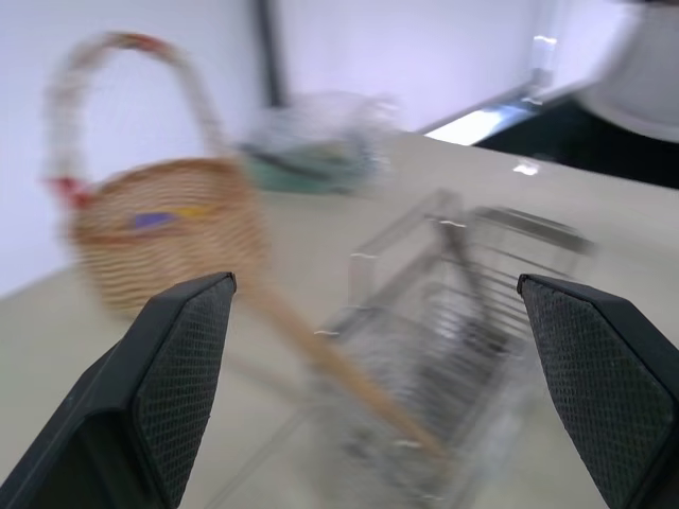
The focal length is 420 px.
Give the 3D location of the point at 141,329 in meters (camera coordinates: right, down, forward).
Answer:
(-0.033, 0.012, 0.069)

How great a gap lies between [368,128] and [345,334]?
0.530 meters

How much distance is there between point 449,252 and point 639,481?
20.7 centimetres

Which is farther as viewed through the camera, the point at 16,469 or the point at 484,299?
the point at 484,299

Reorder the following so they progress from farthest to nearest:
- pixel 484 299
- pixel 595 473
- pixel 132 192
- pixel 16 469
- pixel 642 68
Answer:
pixel 642 68
pixel 132 192
pixel 484 299
pixel 595 473
pixel 16 469

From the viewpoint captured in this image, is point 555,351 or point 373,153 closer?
point 555,351

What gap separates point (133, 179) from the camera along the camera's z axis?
0.522m

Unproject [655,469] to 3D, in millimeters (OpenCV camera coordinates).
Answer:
(46, 31, 60)

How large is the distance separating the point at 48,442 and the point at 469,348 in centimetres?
32.7

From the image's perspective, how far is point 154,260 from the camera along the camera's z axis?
0.399m

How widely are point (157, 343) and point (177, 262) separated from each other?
36.2cm

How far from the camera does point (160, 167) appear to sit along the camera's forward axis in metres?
0.532

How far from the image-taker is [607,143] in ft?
3.030

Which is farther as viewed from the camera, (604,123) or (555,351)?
(604,123)

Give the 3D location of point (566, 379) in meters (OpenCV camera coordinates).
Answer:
(0.046, 0.025, 0.083)

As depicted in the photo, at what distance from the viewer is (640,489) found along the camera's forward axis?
0.204 feet

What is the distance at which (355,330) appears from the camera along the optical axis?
0.258 m

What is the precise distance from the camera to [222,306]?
95 mm

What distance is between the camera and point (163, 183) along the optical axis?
540mm

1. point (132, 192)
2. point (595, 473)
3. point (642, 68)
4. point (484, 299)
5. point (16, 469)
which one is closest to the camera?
point (16, 469)

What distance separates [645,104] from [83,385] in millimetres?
1103

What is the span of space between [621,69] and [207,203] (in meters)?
0.913

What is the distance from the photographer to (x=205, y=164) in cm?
52.5
